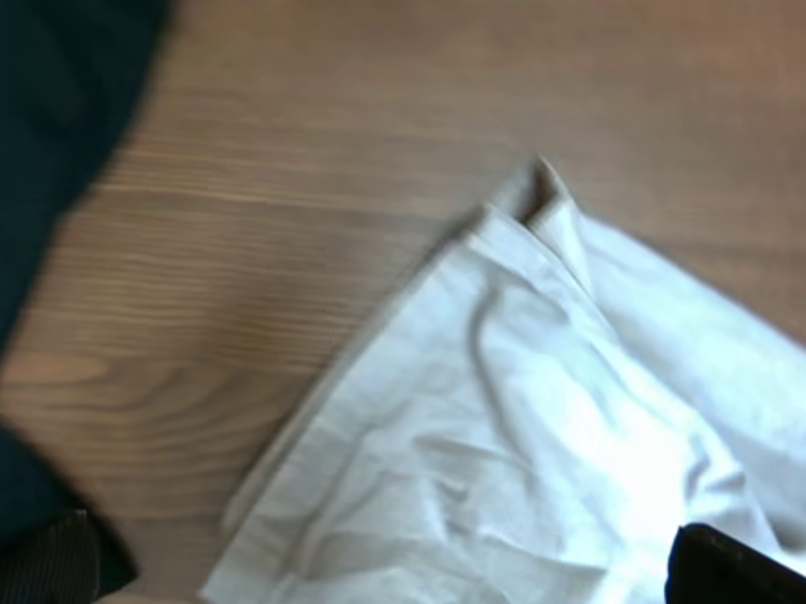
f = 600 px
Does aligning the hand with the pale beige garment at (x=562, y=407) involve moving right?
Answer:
Yes.
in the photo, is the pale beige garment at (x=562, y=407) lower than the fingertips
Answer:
No.
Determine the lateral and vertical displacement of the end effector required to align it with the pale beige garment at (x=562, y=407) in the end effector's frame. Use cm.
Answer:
9.4 cm to the right / 10.5 cm down.
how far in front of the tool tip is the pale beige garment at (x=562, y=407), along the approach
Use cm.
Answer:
Roughly 20.0 cm.
